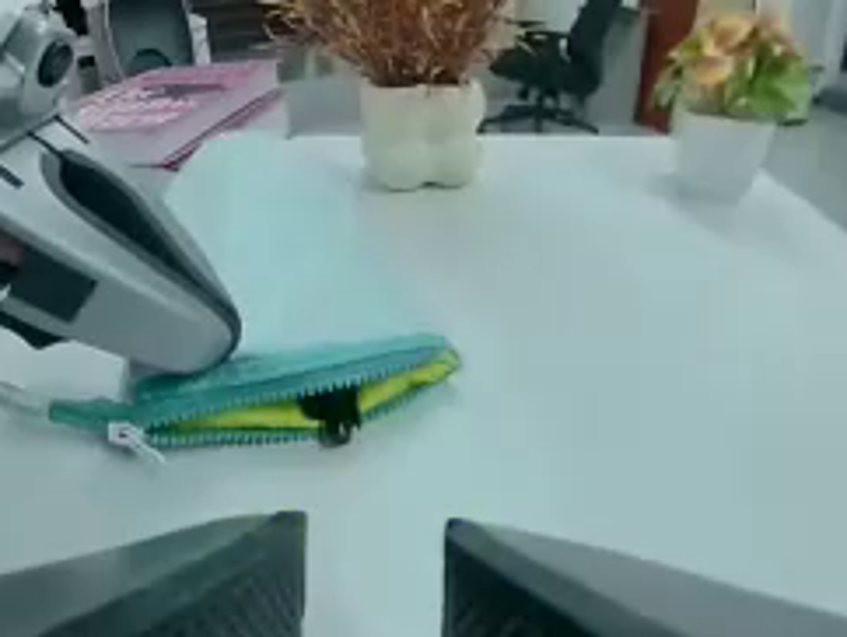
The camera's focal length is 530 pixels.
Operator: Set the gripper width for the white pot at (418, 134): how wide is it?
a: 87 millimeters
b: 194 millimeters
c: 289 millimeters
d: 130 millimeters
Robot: a
